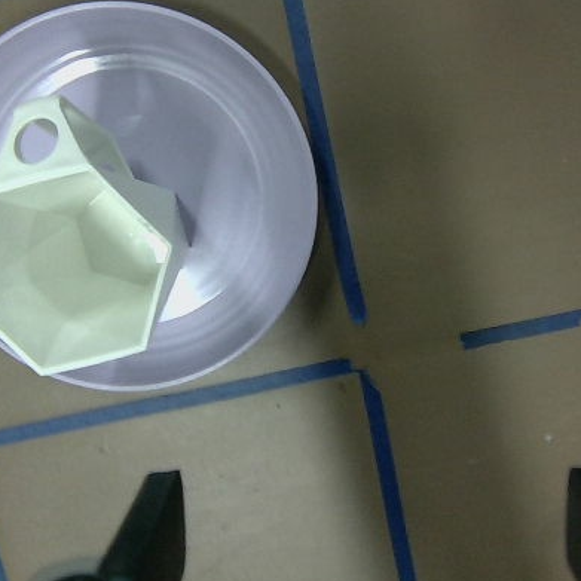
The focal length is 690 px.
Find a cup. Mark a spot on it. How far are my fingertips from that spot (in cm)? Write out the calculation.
Where the fingertips would meet: at (379, 482), depth: about 16.0 cm
Cup: at (72, 257), depth: about 36.4 cm
Forward = object depth - fingertip depth = 36.4 - 16.0 = 20.4 cm
Right of the fingertips: about -14.8 cm
Down from the fingertips: about -4.5 cm
Distance = sqrt(forward^2 + right^2 + down^2) = sqrt(20.4^2 + (-14.8)^2 + (-4.5)^2) = 25.6 cm
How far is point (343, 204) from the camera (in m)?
0.38
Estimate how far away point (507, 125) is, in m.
0.38
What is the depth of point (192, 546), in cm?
41.1
